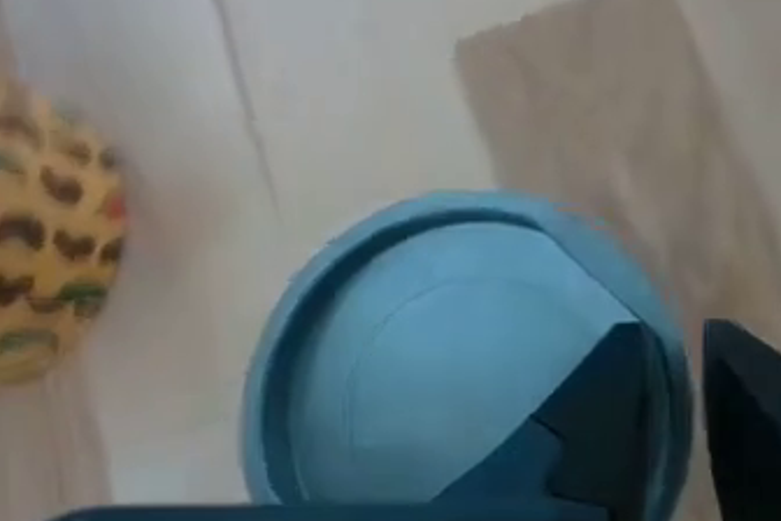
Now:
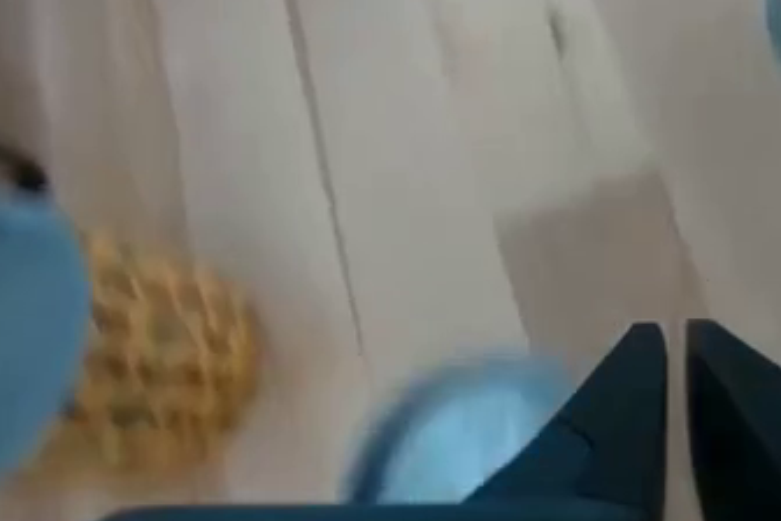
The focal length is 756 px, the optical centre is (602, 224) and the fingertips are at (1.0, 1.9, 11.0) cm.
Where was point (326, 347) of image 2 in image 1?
[222, 197]
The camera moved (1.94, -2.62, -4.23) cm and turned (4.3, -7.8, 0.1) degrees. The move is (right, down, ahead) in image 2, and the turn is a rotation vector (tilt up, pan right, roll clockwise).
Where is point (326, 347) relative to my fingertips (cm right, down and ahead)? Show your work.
Match in image 1: (222, 197)
Lens distortion: small
With the camera's turn undone = (222, 197) rotated by (-4.3, 7.8, -0.1) degrees = (343, 254)
Shift in y = 254 − 347 = -93 px
Pixels from centre = 254 − 224 = 30 px
Depth = (focal length × move down − pixels from centre × move ahead) ÷ shift = (756 × (-2.62) − 30 × (-4.23)) ÷ (-93) = (-1980.72 − (-126.9)) ÷ (-93) = -1853.82 ÷ (-93) = 19.9 cm
Right of the camera = (x − centre x) × depth ÷ focal length = (326 − 602) × 19.9 ÷ 756 = -7.3 cm
Down from the camera = (y − centre y) × depth ÷ focal length = (347 − 224) × 19.9 ÷ 756 = 3.2 cm
Offset = (right, down, depth) − fingertips = (-7.3, 3.2, 19.9) − (1.0, 1.9, 11.0) = (-8.3, 1.3, 8.9) cm
Would closing now pinch that exact spot? no
